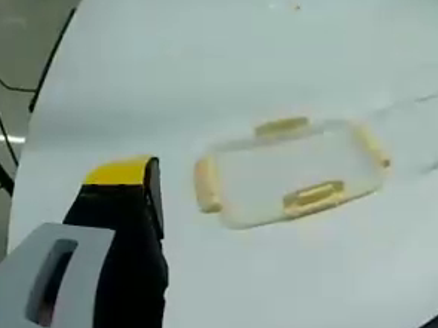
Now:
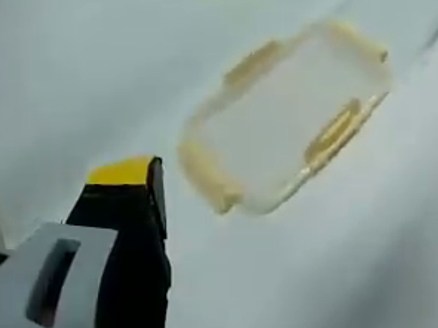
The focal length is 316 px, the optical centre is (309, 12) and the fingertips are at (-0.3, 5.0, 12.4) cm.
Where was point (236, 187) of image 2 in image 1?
[222, 200]
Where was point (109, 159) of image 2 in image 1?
[121, 155]
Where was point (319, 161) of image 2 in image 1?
[295, 212]
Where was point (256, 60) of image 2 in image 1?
[284, 125]
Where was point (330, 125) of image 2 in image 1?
[310, 188]
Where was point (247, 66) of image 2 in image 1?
[274, 126]
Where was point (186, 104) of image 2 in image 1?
[218, 135]
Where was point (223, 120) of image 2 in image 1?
[238, 157]
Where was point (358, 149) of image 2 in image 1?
[328, 218]
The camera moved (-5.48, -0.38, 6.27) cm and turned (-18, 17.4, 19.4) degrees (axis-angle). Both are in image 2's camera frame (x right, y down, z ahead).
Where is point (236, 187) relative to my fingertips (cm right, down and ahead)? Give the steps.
Same point in image 1: (222, 200)
Lens distortion: too large to triangulate
Estimated depth ≈ 21.1 cm
Right of the camera ≈ -5.6 cm
Down from the camera ≈ 13.5 cm
Offset = (right, down, depth) − fingertips = (-5.6, 13.5, 21.1) − (-0.3, 5.0, 12.4) = (-5.3, 8.5, 8.7) cm
Between the fingers? no
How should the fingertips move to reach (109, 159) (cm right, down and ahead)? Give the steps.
Same point in image 1: (121, 155)
Lens distortion: too large to triangulate
Estimated depth ≈ 22.0 cm
Right of the camera ≈ -18.2 cm
Down from the camera ≈ 13.4 cm
Offset = (right, down, depth) − fingertips = (-18.2, 13.4, 22.0) − (-0.3, 5.0, 12.4) = (-17.9, 8.4, 9.6) cm
Between the fingers? no
